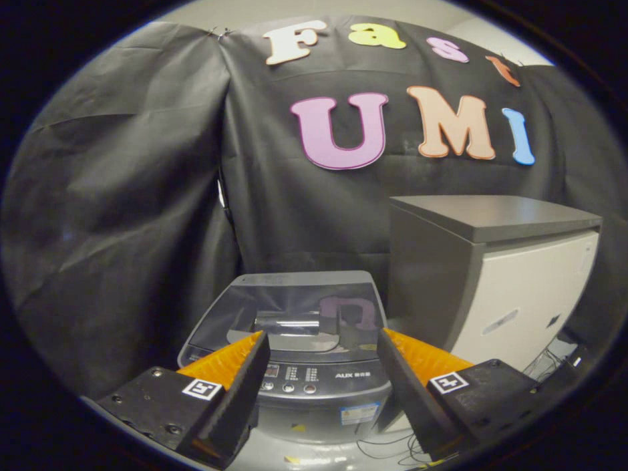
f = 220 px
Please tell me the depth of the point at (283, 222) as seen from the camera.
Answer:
Roughly 58.4 cm.
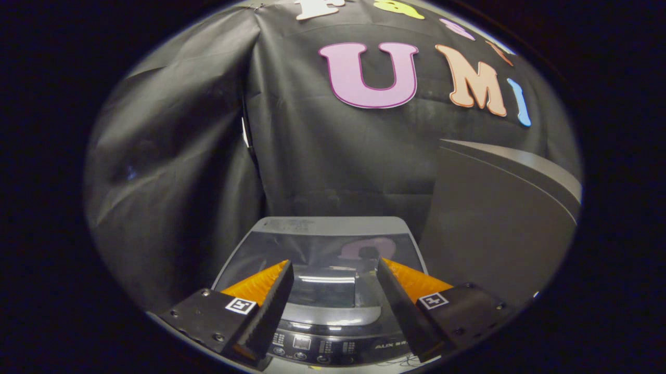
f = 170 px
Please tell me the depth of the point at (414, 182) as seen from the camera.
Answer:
Roughly 39.8 cm.
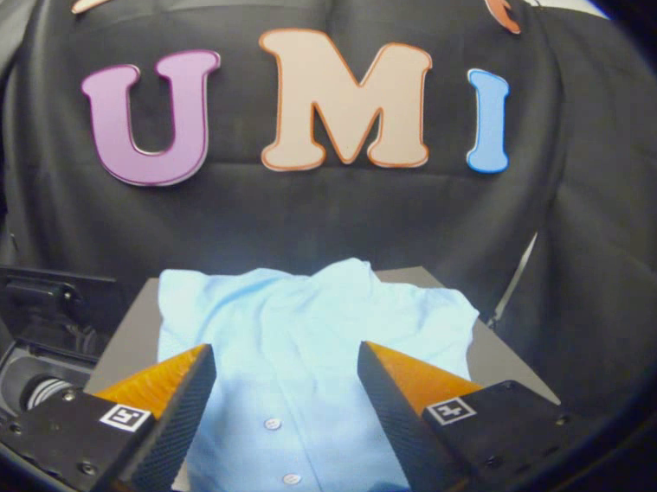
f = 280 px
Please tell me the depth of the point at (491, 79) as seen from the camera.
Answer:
Roughly 47.6 cm.
